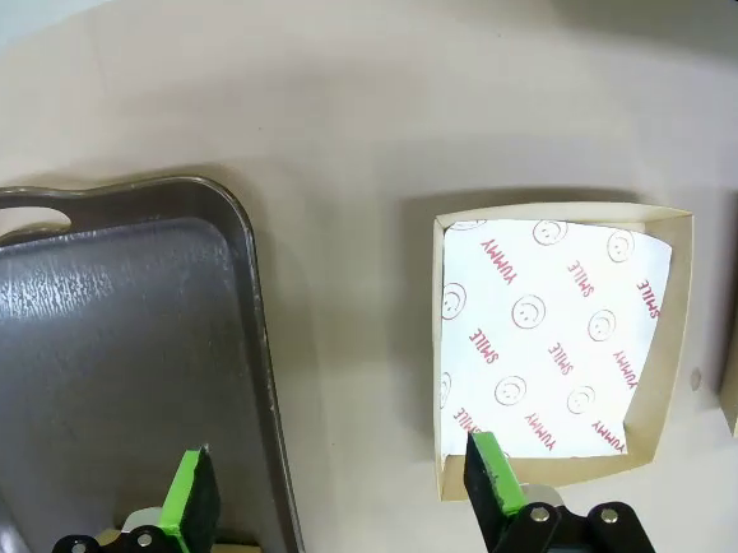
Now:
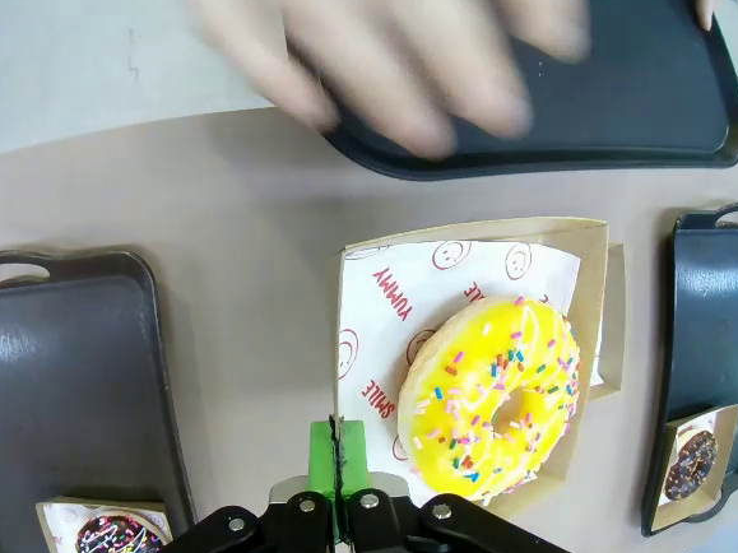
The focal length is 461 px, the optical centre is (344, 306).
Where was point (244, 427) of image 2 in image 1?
[387, 446]
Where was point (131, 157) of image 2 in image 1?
[203, 23]
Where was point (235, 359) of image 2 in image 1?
[381, 348]
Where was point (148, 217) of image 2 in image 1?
[234, 116]
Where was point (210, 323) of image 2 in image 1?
[344, 290]
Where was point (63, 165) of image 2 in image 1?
[90, 48]
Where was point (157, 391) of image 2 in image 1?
[253, 396]
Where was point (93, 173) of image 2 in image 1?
[139, 54]
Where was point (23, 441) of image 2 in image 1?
[58, 455]
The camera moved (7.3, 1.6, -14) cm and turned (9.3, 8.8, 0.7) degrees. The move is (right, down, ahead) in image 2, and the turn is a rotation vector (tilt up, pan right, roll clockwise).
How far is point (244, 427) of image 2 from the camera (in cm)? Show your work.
Match in image 1: (387, 446)
Lens distortion: small
With the camera's turn undone = (387, 446) rotated by (-9.3, -8.8, -0.7) degrees = (319, 532)
Shift in y = 532 - 427 = 105 px
Pixels from centre = 532 - 306 = 226 px
Depth = (focal length * move down - pixels from centre * move ahead) / shift = (461 * 1.6 - 226 * (-14)) / 105 = (737.6 - (-3164)) / 105 = 3901.6 / 105 = 37.2 cm
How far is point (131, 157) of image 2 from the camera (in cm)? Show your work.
Match in image 1: (203, 23)
Lens distortion: too large to triangulate
Depth ≈ 33.5 cm
